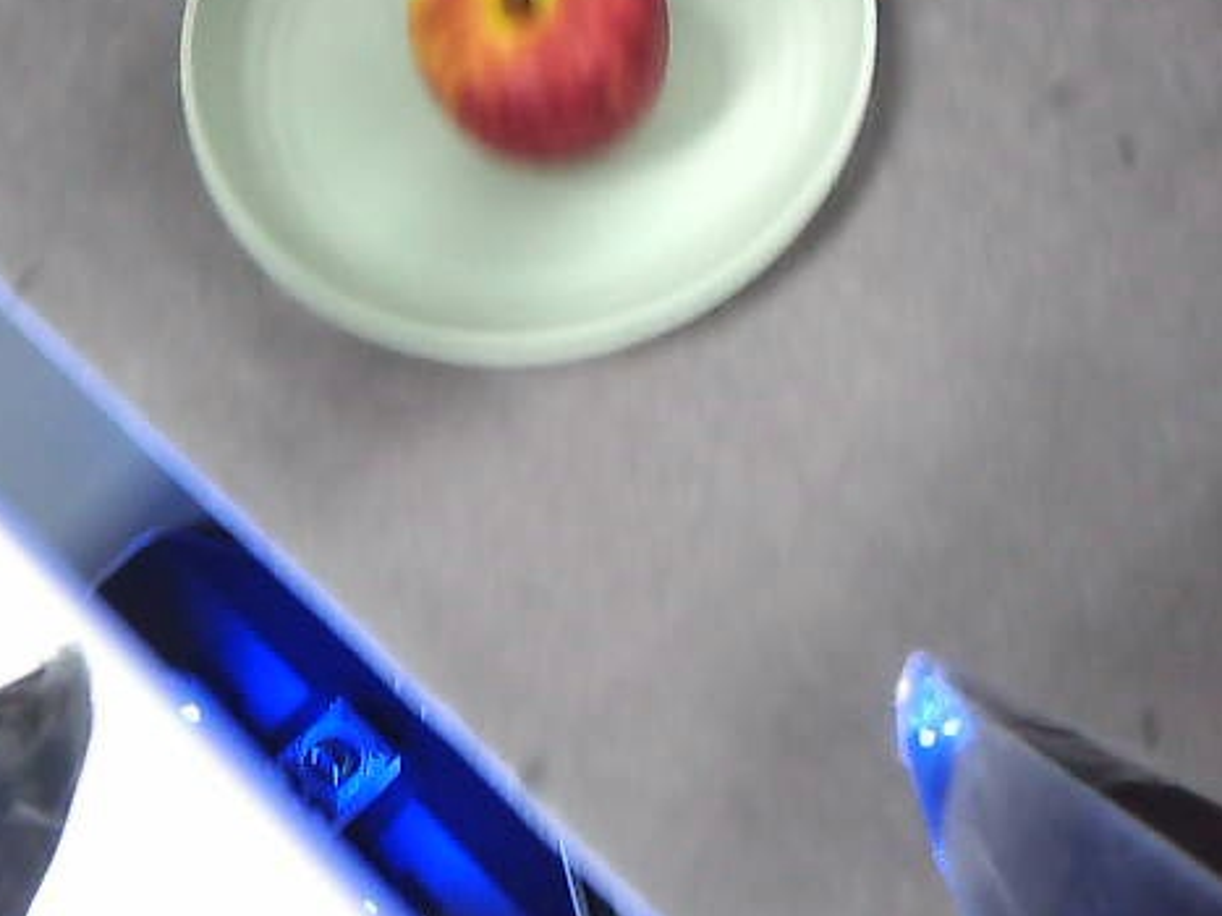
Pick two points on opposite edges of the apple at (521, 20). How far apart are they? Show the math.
Real size: about 6.8 cm
Edge pixels: (409, 20), (668, 20)
Size in pixels = 668 - 409 = 259 px
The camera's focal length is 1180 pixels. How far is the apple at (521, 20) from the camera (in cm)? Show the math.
Depth = focal length * real size / size in pixels = 1180 * 6.8 / 259 = 31.0 cm
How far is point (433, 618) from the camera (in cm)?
33.6
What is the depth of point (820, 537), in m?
0.329
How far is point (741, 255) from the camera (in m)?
0.328
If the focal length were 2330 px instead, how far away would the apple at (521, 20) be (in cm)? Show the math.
Depth = focal length * real size / size in pixels = 2330 * 6.8 / 259 = 61.2 cm
